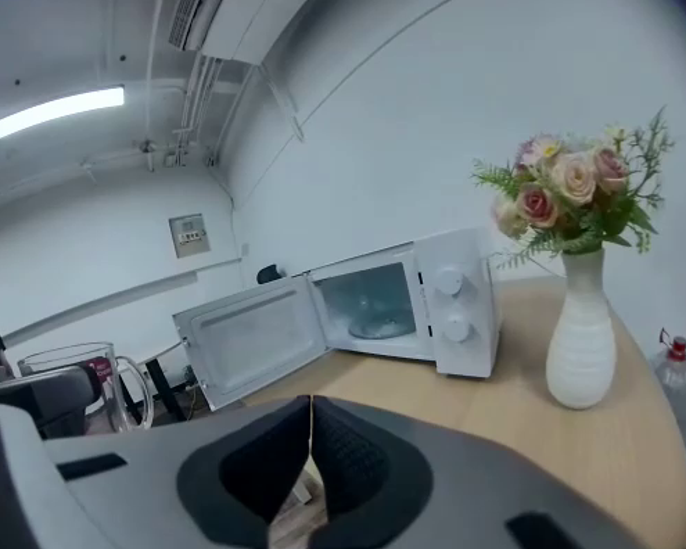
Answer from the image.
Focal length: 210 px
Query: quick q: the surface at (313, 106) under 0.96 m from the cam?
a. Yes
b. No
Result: b. No
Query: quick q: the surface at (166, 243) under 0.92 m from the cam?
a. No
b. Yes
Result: a. No
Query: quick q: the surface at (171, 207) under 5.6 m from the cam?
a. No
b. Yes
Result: b. Yes
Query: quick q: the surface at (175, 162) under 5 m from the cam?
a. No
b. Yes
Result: b. Yes
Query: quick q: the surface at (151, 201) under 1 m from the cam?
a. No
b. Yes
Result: a. No
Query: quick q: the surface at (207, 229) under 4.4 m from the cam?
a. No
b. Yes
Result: b. Yes
